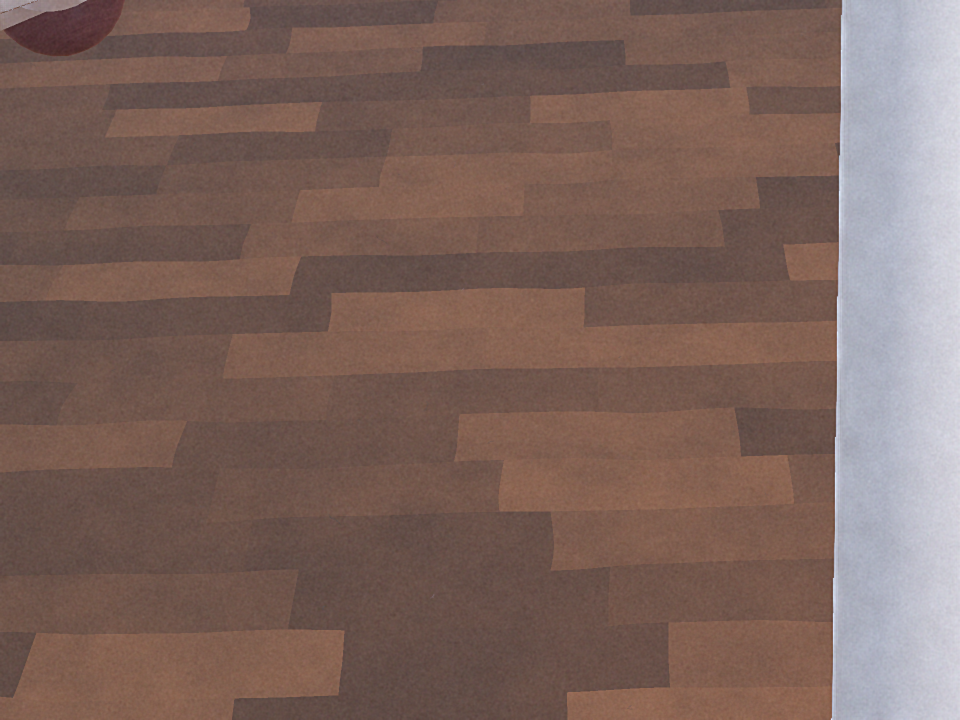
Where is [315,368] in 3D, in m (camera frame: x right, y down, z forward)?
(-0.112, 0.006, 1.397)

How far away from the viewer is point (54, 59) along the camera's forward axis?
1.87 metres

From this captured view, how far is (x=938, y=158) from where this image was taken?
1.869 feet

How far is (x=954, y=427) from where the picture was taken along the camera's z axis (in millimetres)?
613

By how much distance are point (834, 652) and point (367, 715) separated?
0.44 m

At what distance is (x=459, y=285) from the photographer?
4.855 ft

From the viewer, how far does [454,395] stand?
1358 millimetres

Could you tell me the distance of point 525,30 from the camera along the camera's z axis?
73.19 inches

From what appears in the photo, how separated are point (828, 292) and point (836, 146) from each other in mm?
228

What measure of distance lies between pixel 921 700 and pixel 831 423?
0.65m

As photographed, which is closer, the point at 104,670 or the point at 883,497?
the point at 883,497

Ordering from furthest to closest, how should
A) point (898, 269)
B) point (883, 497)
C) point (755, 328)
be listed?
point (755, 328) > point (883, 497) > point (898, 269)

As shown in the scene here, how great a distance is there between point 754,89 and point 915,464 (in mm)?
1136

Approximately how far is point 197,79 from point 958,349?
1.30m

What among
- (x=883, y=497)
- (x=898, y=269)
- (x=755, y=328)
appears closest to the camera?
(x=898, y=269)

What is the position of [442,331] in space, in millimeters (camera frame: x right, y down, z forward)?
(-26, -20, 1428)

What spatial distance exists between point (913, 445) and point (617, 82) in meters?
1.16

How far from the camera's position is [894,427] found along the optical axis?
0.62 metres

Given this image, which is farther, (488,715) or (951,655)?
(488,715)

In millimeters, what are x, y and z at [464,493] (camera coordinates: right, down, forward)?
(-10, 82, 1265)

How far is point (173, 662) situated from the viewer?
1.15 metres

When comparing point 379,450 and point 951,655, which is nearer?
point 951,655

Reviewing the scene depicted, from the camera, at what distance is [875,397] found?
0.62 m
